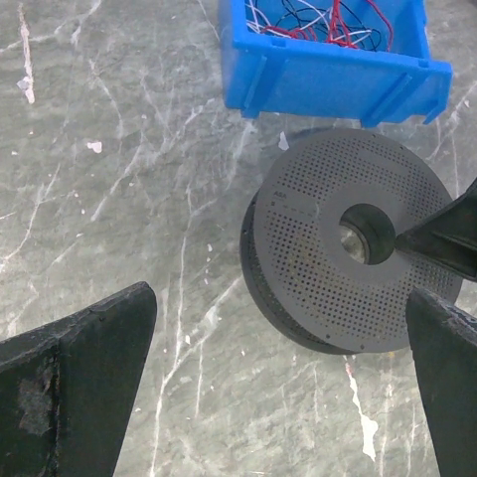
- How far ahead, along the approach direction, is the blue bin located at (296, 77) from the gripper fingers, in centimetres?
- 27.8 cm.
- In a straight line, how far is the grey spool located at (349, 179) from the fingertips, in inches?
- 9.6 in.
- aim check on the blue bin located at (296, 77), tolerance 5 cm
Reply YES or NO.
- NO.
